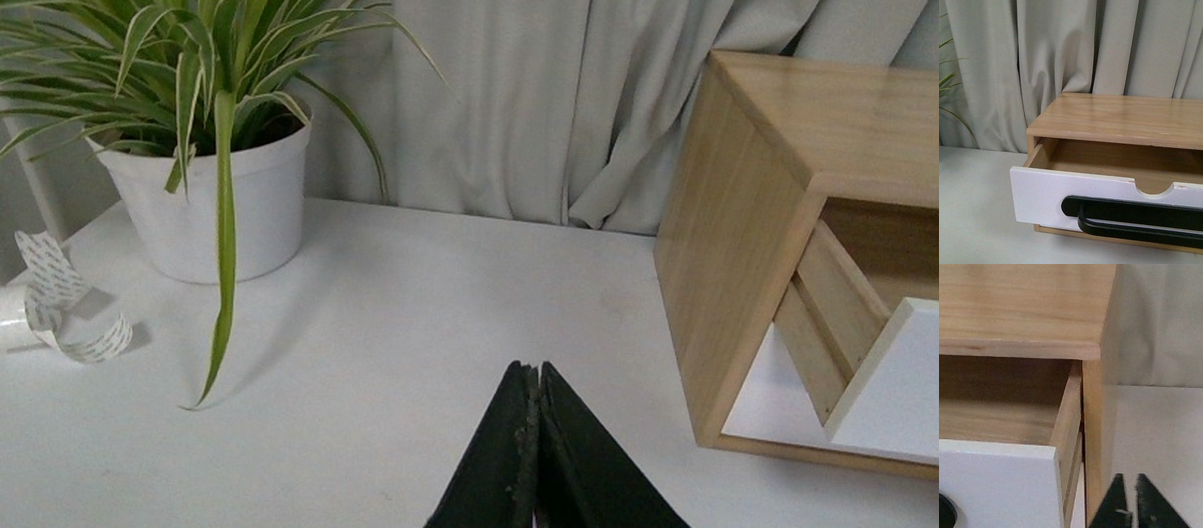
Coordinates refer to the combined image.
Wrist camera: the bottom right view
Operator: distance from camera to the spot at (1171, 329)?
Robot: Approximately 22.1 in.
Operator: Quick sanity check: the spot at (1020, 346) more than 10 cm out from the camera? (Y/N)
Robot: Y.
